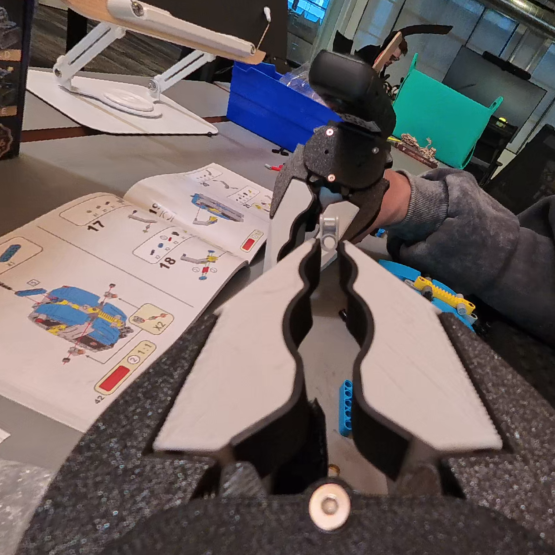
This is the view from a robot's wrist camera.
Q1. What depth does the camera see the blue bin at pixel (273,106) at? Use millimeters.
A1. 645 millimeters

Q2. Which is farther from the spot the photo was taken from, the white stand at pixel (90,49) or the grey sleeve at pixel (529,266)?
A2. the white stand

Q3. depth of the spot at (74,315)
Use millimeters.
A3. 227 millimeters

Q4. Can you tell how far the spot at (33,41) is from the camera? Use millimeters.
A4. 2619 millimeters

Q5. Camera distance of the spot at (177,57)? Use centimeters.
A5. 348.3 centimeters

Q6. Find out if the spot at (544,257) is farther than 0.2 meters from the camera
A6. yep

